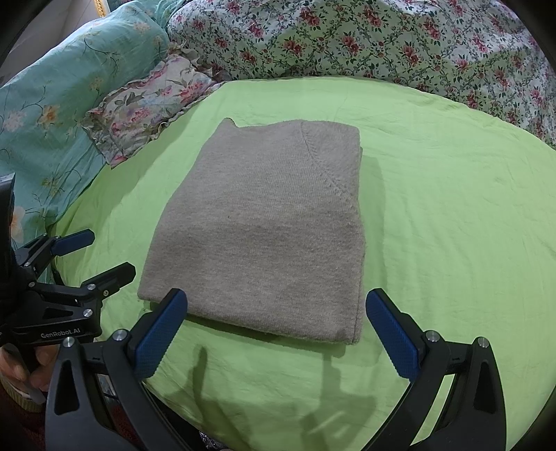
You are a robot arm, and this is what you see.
> Let me check the distance from the sheet near [451, 225] to the point at [339, 56]. Roughly is fine. Tell me briefly.
As the crow flies, the sheet near [451, 225] to the point at [339, 56] is 0.46 m.
